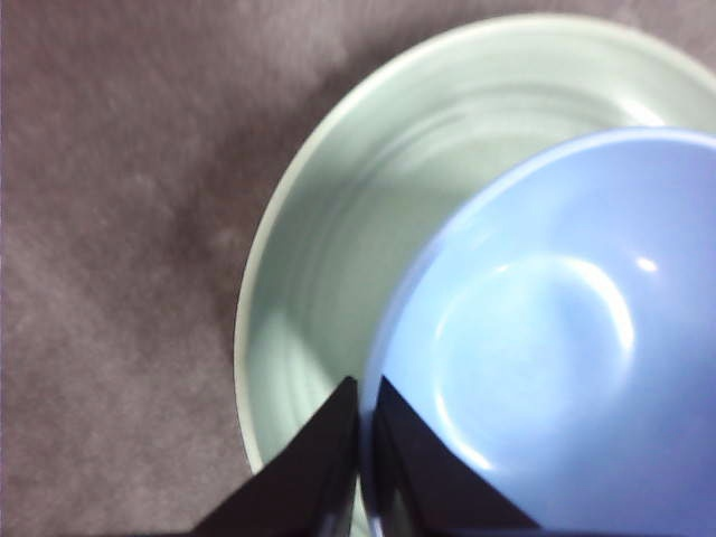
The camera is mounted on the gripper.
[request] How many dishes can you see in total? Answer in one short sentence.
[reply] I can see two dishes.
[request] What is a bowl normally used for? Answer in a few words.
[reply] Holding food or liquids
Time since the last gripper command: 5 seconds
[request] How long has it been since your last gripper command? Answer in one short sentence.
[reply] It has been 5 seconds since my last gripper command.
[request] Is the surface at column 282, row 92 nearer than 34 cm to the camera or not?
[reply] yes
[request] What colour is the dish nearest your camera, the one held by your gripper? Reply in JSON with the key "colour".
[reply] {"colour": "blue"}
